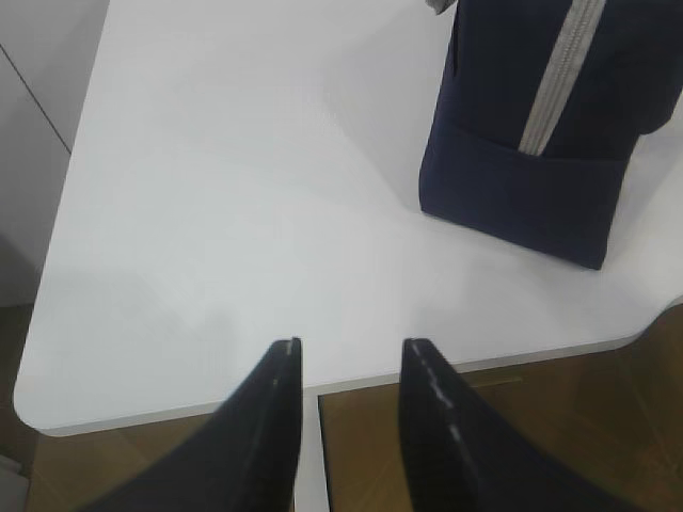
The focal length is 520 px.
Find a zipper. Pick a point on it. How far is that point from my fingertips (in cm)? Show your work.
Where the fingertips would meet: at (351, 377), depth ≈ 12.0 cm
Zipper: at (572, 45), depth ≈ 26.4 cm
Forward = object depth - fingertip depth = 26.4 - 12.0 = 14.4 cm
Right of the fingertips ≈ 11.3 cm
Down from the fingertips ≈ -12.8 cm
Straight-line distance = √(forward² + right² + down²) = √(14.4² + 11.3² + (-12.8)²) = 22.3 cm
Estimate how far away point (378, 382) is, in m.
0.349
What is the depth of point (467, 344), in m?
0.352
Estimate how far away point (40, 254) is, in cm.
111.9
